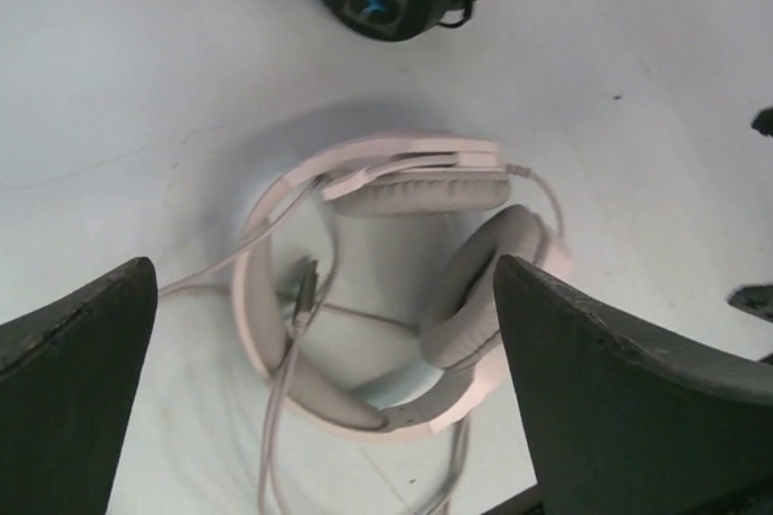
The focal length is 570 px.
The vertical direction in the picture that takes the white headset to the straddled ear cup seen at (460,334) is down.
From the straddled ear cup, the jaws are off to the left as seen in the photo.
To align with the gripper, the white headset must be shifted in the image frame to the left.
